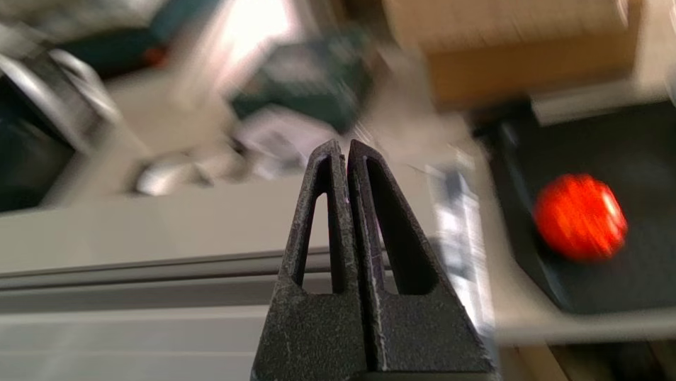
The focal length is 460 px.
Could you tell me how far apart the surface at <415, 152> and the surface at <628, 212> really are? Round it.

Somewhere around 29 cm.

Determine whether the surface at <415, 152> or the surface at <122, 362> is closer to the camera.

The surface at <122, 362> sits closer.

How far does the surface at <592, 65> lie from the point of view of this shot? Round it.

Roughly 67 cm.

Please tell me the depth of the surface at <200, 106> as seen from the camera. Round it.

106 cm from the camera.

